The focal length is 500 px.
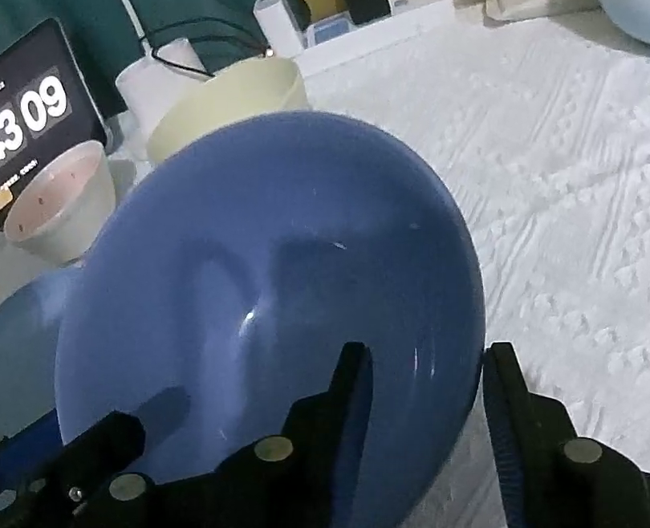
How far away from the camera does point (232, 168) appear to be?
0.203m

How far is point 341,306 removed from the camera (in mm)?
206

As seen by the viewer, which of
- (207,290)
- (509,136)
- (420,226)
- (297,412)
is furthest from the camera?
(509,136)

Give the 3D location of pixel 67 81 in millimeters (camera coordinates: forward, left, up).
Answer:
(468, 295, 190)

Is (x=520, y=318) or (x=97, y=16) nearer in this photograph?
(x=520, y=318)

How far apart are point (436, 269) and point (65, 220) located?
30.9 cm

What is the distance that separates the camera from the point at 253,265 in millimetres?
222

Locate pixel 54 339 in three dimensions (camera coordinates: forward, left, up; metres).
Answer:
(0.317, 0.199, -0.056)

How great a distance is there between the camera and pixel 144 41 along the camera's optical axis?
1.480 ft

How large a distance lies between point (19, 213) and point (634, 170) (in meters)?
0.489

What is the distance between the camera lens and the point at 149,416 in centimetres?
19.2

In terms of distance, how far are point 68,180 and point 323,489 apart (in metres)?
0.451

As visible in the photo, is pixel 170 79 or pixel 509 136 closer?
pixel 509 136

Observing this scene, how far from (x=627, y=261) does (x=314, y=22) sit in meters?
0.407

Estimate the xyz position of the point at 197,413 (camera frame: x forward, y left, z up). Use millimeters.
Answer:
(206, 58, -66)

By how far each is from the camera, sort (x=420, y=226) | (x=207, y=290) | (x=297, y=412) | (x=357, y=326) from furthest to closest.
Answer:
(x=207, y=290) → (x=357, y=326) → (x=420, y=226) → (x=297, y=412)

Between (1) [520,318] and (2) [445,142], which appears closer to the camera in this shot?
(1) [520,318]

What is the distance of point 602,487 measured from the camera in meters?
0.063

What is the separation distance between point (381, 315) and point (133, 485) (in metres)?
0.129

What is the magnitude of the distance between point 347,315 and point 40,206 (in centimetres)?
36.6

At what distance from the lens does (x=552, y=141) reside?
10.33 inches

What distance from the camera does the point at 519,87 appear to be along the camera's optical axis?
1.010ft

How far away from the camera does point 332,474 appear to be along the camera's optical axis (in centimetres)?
7.9
